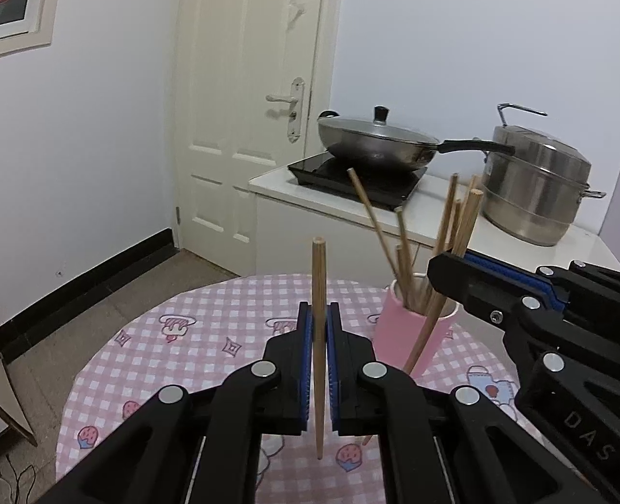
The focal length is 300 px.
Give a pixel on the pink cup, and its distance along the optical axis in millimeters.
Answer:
[401,340], 299 millimeters

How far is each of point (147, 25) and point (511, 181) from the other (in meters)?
1.684

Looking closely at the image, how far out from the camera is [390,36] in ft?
2.501

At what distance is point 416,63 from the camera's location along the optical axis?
0.770 m

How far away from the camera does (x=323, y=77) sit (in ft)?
3.053

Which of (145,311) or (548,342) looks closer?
(548,342)

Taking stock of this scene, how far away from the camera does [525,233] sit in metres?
0.542

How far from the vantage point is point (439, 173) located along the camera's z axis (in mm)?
907

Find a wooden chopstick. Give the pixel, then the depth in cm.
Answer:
[318, 277], 11.2 cm

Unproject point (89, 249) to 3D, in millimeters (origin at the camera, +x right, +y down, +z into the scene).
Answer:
(-1165, 1, 1266)

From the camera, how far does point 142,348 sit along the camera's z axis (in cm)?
32.5

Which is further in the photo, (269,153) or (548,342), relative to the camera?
(269,153)

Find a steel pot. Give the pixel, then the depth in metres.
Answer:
(535, 180), 0.485 metres

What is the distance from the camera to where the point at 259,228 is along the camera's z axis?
2.317ft

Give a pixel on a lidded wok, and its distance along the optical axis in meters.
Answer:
(375, 139), 0.591 meters

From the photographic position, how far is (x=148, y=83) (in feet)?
3.979

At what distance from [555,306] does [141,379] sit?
37.5 centimetres

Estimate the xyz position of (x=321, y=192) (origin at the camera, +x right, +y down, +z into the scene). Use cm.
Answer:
(2.6, -13.2, 65.6)

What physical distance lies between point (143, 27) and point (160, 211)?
1.073m

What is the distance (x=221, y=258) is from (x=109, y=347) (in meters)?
1.335

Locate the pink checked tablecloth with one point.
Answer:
[201, 350]

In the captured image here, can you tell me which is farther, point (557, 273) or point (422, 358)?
point (422, 358)
